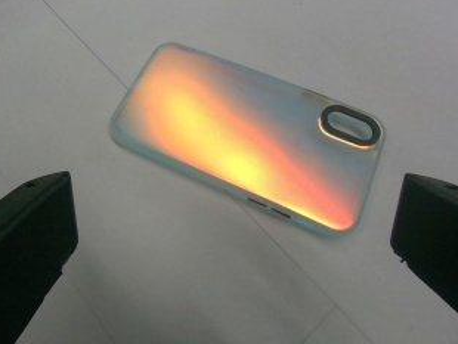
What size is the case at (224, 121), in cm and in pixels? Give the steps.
Physical size: about 15.3 cm
Endpoints: (134, 81), (370, 186)
Size in pixels = sqrt((370 - 134)^2 + (186 - 81)^2) = 258 px
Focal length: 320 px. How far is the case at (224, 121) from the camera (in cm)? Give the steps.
Depth = focal length * physical size / size in pixels = 320 * 15.3 / 258 = 19.0 cm
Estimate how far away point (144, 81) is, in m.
0.204
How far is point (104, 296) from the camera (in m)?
0.163
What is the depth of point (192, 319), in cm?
15.7
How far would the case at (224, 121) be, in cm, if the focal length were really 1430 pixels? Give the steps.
Depth = focal length * physical size / size in pixels = 1430 * 15.3 / 258 = 84.8 cm
